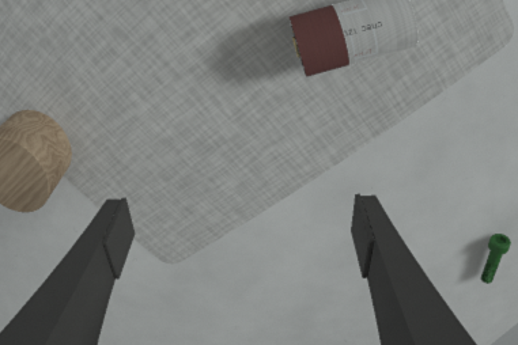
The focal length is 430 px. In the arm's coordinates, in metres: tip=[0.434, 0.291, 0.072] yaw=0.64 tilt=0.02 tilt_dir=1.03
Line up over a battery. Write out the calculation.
Battery: pixel (354, 31)
Spot straight below the gripper: (246, 83)
Offset right in the image ≈ 0.054 m
Offset up in the image ≈ 0.039 m
Image right, in the arm's axes = (cos(yaw), sin(yaw)) = (cos(0.64), sin(0.64)) = (0.802, 0.597)
Image up, in the arm's axes = (-sin(yaw), cos(yaw)) = (-0.597, 0.802)
Move = offset right × image right + offset up × image up = 0.054 × (0.802, 0.597) + 0.039 × (-0.597, 0.802) = (0.020, 0.064) m
Target = tip + move = (0.434, 0.291) + (0.020, 0.064) = (0.454, 0.355) m
Length of the move = √(0.020² + 0.064²) = 0.067 m
Lined up to begin with (within 0.02 m)? 0.067 ≥ 0.02, so no
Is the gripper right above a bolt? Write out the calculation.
Bolt: pixel (494, 257)
Spot straight below the gripper: (246, 83)
Offset right in the image ≈ 0.194 m
Offset up in the image ≈ -0.148 m
Image right, in the arm's axes = (cos(yaw), sin(yaw)) = (cos(0.64), sin(0.64)) = (0.802, 0.597)
Image up, in the arm's axes = (-sin(yaw), cos(yaw)) = (-0.597, 0.802)
Move = offset right × image right + offset up × image up = 0.194 × (0.802, 0.597) + (-0.148) × (-0.597, 0.802) = (0.244, -0.003) m
Target = tip + move = (0.434, 0.291) + (0.244, -0.003) = (0.678, 0.288) m
Length of the move = √(0.244² + (-0.003)²) = 0.244 m
Lined up (within 0.02 m)? 0.244 ≥ 0.02, so no
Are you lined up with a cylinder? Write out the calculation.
Cylinder: pixel (23, 160)
Spot straight below the gripper: (246, 83)
Offset right in the image ≈ -0.133 m
Offset up in the image ≈ -0.027 m
Image right, in the arm's axes = (cos(yaw), sin(yaw)) = (cos(0.64), sin(0.64)) = (0.802, 0.597)
Image up, in the arm's axes = (-sin(yaw), cos(yaw)) = (-0.597, 0.802)
Move = offset right × image right + offset up × image up = -0.133 × (0.802, 0.597) + (-0.027) × (-0.597, 0.802) = (-0.091, -0.101) m
Target = tip + move = (0.434, 0.291) + (-0.091, -0.101) = (0.343, 0.190) m
Length of the move = √((-0.091)² + (-0.101)²) = 0.136 m
Lined up (within 0.02 m)? 0.136 ≥ 0.02, so no
